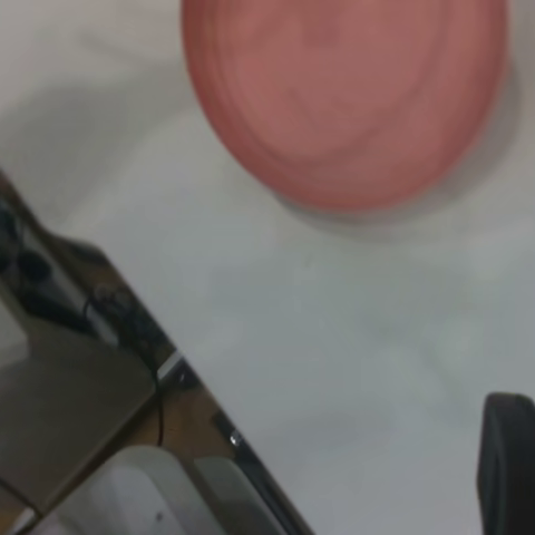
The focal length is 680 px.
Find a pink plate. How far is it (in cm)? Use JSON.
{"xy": [347, 103], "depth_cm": 45.4}
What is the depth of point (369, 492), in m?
0.387
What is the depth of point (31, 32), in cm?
60.4
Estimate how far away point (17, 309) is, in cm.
128.3
